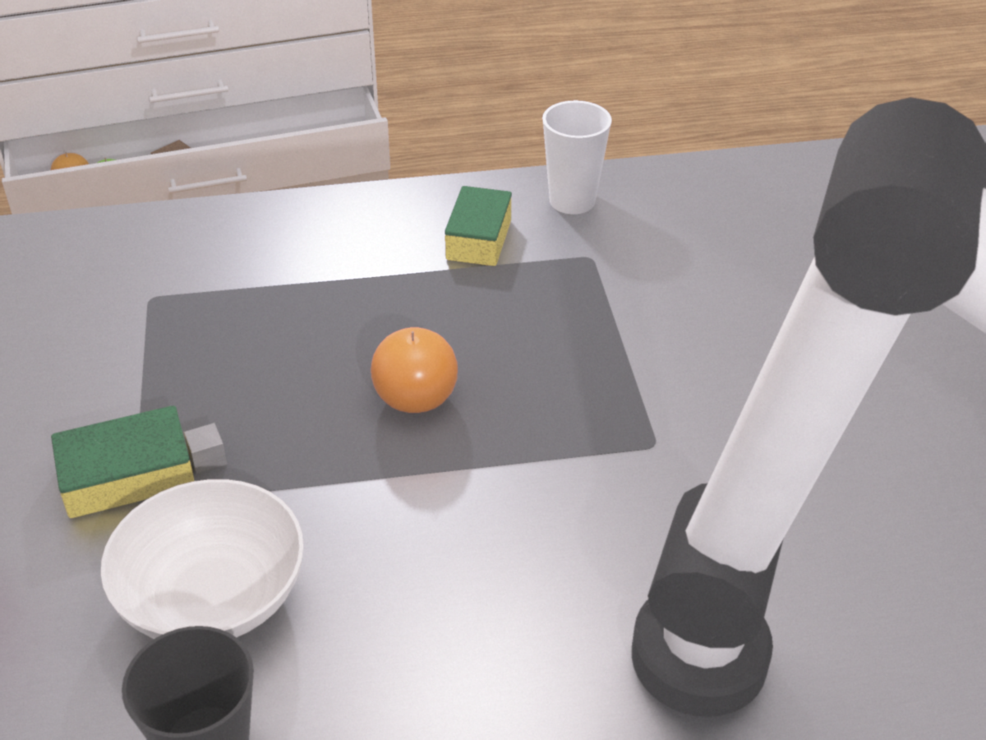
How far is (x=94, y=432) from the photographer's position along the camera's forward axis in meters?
1.122

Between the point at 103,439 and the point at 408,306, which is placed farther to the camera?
the point at 408,306

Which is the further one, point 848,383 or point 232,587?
point 232,587

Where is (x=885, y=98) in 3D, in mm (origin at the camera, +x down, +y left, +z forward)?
(-616, -890, 2887)

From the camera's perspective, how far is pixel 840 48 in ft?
10.021

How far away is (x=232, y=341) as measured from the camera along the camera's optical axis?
126.9cm

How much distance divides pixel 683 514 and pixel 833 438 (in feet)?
0.563

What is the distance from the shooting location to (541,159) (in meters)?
2.697

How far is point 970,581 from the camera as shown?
1.056 m

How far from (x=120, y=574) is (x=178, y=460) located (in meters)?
0.119

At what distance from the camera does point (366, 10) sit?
92.15 inches

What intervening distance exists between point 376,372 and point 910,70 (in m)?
2.229

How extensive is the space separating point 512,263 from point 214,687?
58.9cm

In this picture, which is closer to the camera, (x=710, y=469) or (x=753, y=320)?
(x=710, y=469)

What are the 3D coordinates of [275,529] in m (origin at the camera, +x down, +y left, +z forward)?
(0.132, 0.181, 1.059)

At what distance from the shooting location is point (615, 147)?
2.733 metres

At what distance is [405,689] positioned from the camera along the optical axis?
0.977m

